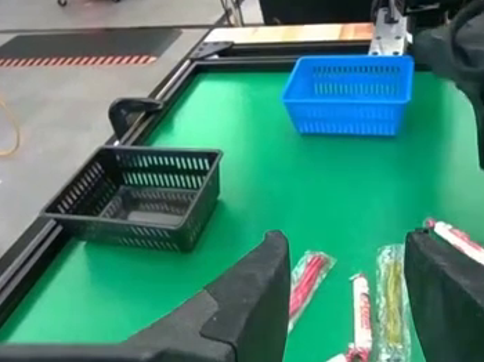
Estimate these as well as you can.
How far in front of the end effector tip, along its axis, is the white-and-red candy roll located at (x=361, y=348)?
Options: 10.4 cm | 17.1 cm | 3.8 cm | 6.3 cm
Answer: 17.1 cm
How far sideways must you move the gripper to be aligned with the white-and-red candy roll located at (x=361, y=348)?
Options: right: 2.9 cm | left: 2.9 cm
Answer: right: 2.9 cm
